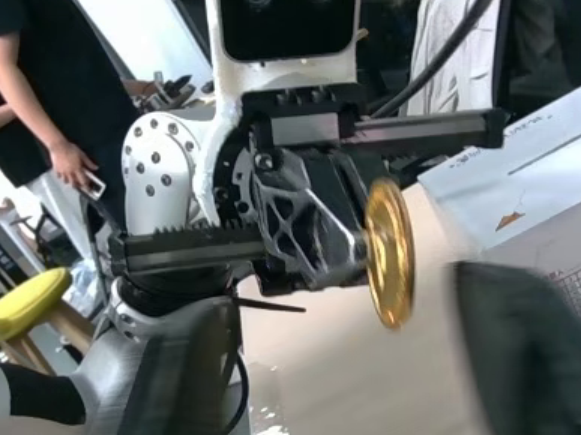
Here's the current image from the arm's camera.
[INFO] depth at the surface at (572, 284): 28 cm
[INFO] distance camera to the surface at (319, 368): 49 cm
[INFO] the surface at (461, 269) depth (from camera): 10 cm
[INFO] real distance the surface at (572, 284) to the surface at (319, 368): 26 cm
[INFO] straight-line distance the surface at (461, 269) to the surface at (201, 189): 12 cm
